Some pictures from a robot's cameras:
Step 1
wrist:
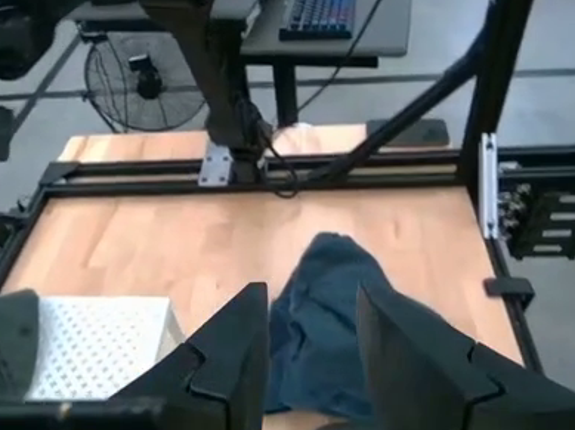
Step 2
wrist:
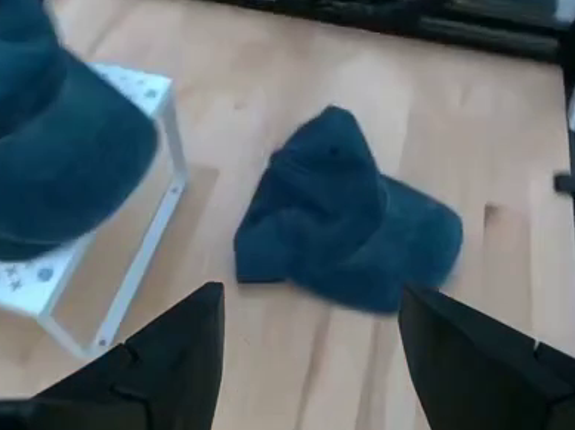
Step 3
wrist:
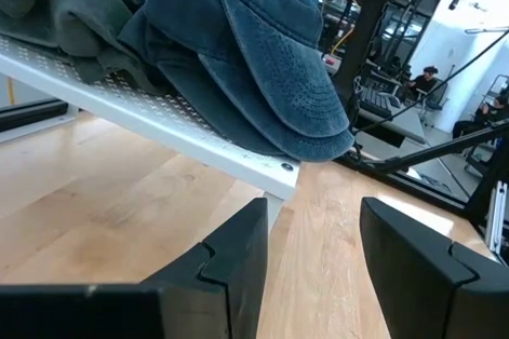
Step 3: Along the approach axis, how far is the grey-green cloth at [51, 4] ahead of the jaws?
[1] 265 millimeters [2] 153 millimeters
2
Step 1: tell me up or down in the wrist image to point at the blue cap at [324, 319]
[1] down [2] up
1
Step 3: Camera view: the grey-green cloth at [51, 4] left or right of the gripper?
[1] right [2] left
2
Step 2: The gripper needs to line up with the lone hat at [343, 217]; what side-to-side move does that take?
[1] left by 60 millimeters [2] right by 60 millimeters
2
